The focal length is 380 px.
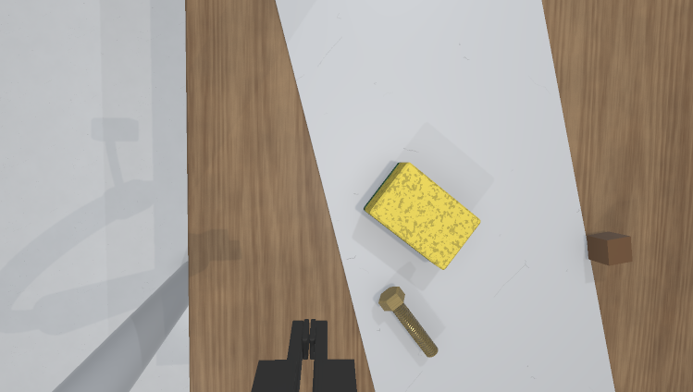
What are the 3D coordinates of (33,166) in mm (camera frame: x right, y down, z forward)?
(-935, -87, 1092)

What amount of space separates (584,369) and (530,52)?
0.380 metres

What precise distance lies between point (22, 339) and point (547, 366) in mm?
1421

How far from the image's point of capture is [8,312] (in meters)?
1.116

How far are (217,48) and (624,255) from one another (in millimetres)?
491

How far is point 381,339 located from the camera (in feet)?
1.398

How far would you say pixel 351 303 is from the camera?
1.376 feet

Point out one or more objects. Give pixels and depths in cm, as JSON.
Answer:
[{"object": "sponge", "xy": [422, 214], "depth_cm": 38.4}, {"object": "bolt", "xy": [407, 319], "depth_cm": 40.8}, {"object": "cube", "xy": [610, 248], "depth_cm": 42.8}]

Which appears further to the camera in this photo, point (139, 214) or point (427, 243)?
point (139, 214)

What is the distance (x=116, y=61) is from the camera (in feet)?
3.619

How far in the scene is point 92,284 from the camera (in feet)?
3.764

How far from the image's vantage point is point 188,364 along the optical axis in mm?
1215

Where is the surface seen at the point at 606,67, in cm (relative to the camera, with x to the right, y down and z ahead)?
(29.8, -14.8, 44.3)

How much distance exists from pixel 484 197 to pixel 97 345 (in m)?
1.279

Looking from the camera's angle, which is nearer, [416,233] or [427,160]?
[416,233]

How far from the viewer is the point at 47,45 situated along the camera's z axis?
107.0cm

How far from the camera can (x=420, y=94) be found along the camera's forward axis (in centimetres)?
40.9
